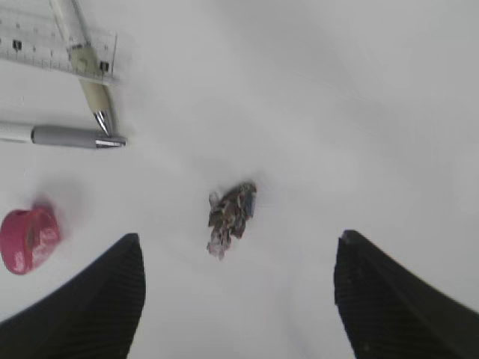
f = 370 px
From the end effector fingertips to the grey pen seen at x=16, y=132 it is 18 cm.
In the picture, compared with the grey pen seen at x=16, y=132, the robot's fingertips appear lower.
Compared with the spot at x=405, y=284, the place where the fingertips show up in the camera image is higher.
